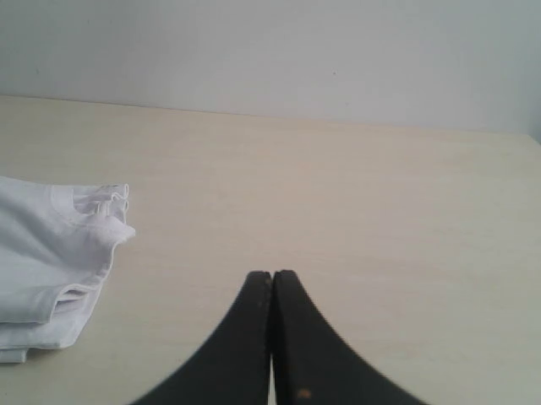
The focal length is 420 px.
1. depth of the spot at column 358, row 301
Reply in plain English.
Its depth is about 14.1 in.
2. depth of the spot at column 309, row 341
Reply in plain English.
Its depth is about 3.2 in.
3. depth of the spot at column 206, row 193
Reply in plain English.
Its depth is about 18.9 in.
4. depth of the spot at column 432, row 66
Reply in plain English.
Its depth is about 24.2 in.
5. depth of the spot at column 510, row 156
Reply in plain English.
Its depth is about 24.3 in.
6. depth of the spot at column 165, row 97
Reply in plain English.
Its depth is about 26.3 in.
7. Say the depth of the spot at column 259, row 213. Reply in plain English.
The depth is 18.0 in.
